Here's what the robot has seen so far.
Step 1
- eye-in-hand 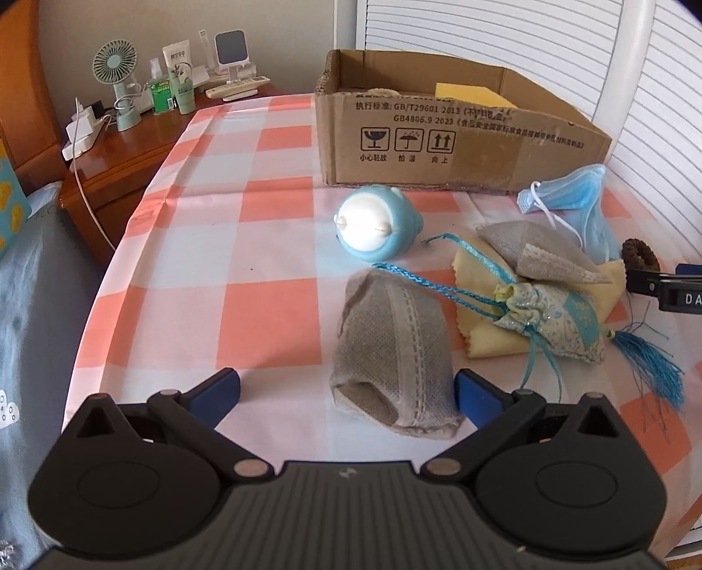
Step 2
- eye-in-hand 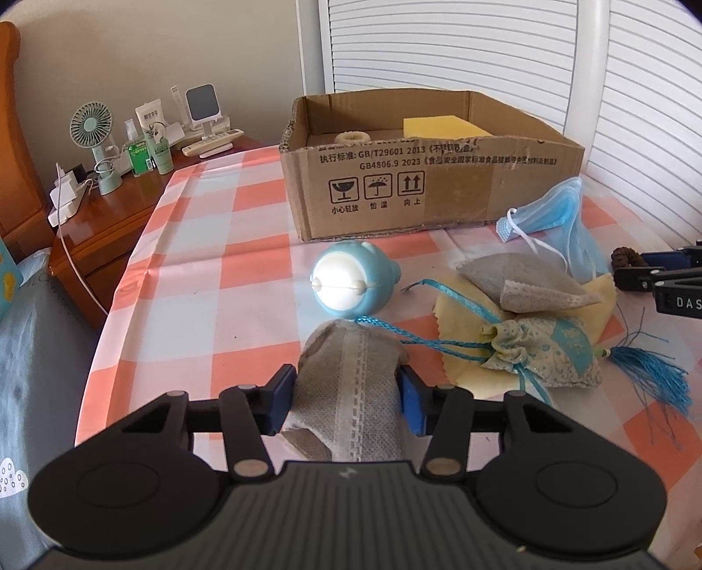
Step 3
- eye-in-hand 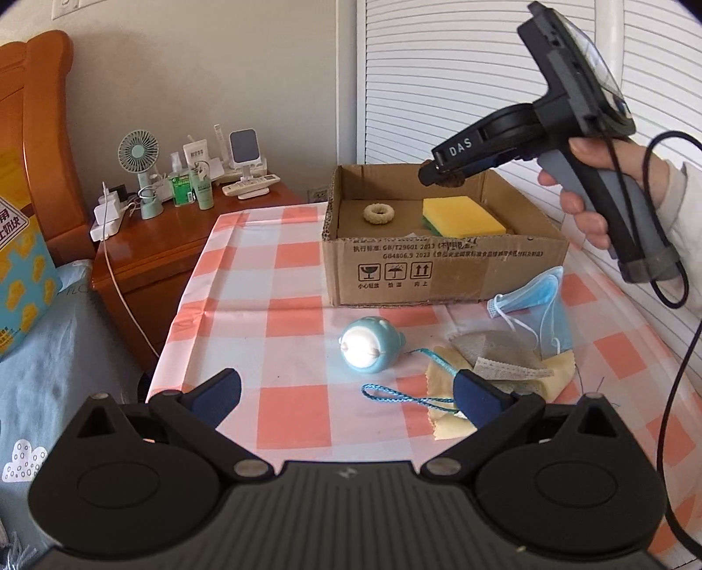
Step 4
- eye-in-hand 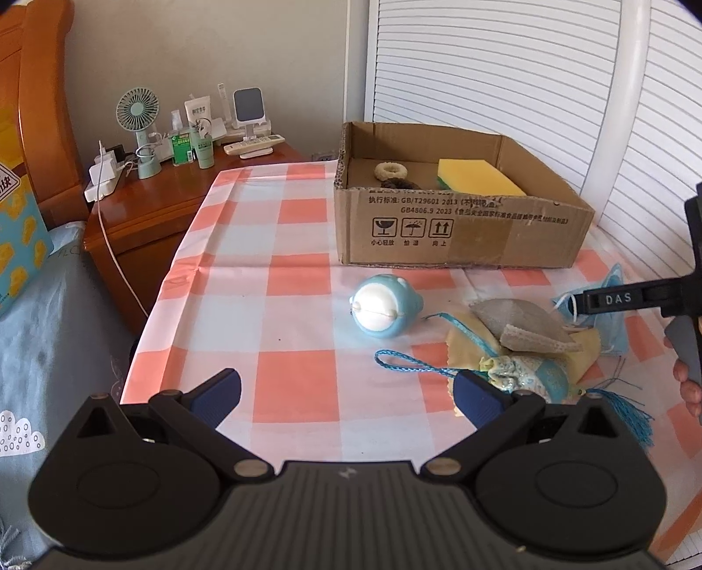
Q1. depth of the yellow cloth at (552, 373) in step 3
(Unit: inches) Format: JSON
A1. {"estimate_in": 8.4}

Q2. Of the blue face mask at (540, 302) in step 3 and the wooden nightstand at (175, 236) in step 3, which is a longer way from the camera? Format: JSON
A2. {"estimate": "wooden nightstand"}

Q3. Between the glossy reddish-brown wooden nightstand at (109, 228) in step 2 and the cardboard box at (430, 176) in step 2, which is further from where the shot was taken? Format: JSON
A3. {"estimate": "glossy reddish-brown wooden nightstand"}

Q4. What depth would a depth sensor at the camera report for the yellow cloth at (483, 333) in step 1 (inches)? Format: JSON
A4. {"estimate_in": 6.2}

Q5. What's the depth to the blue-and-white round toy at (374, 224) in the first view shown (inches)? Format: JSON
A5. {"estimate_in": 6.6}

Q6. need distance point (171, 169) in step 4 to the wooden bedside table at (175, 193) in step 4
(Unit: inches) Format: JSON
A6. {"estimate_in": 5.8}

